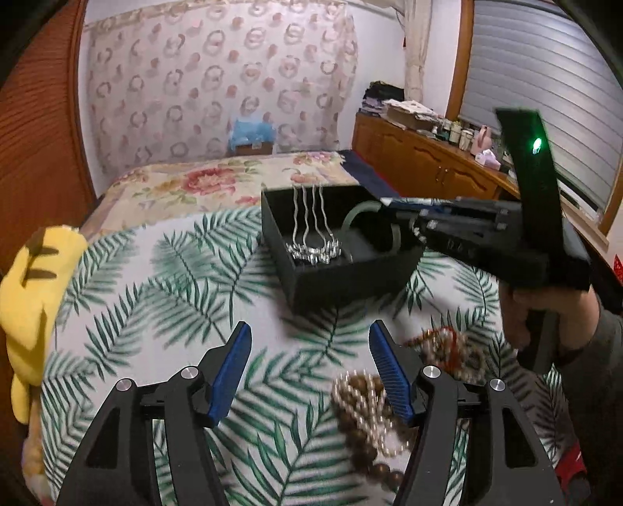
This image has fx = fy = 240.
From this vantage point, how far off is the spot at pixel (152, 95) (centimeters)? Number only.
119.5
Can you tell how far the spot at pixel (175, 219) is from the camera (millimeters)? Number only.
286
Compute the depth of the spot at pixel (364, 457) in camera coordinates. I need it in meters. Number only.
0.119
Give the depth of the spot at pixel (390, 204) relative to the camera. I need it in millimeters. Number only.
205
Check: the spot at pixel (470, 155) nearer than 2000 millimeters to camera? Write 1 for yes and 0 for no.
1
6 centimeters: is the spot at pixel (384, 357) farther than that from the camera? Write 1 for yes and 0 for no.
1
